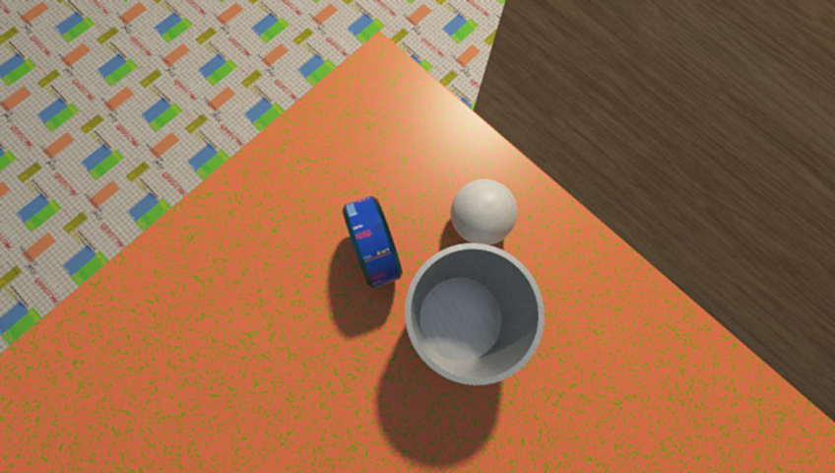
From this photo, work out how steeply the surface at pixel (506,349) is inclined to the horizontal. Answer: 83°
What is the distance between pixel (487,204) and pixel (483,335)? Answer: 5 in
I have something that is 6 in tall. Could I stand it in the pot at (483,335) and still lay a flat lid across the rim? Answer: Nope
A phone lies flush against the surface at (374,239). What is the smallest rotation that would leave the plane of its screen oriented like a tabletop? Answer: 13°
